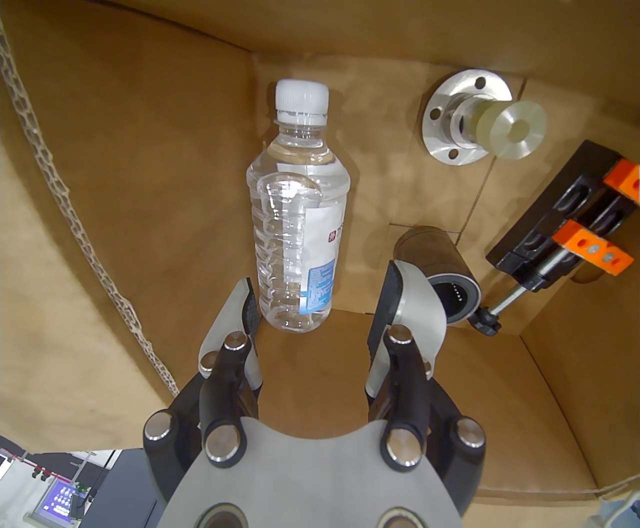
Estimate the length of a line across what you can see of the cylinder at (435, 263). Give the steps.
True size ≈ 7.9 cm
Edges: (408, 231), (474, 310)
Size in pixels = √((474 − 408)² + (310 − 231)²) = 103 px
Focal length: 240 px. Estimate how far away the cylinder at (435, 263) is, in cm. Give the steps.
Depth = focal length × true size / size in pixels = 240 × 7.9 / 103 = 18.4 cm
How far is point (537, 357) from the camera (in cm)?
23.3
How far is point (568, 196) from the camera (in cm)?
15.6
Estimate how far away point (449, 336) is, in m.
0.250
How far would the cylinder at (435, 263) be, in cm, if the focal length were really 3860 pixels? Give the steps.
Depth = focal length × true size / size in pixels = 3860 × 7.9 / 103 = 296.1 cm
